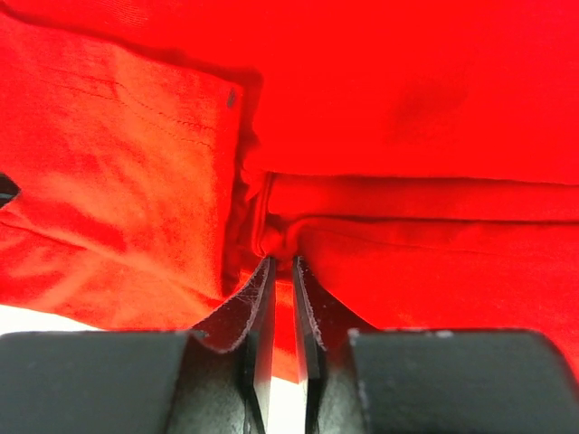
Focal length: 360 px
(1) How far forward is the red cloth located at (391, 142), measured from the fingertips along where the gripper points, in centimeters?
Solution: 0.7 centimeters
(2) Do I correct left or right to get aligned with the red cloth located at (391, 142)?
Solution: right
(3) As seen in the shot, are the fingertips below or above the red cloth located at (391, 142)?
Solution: below
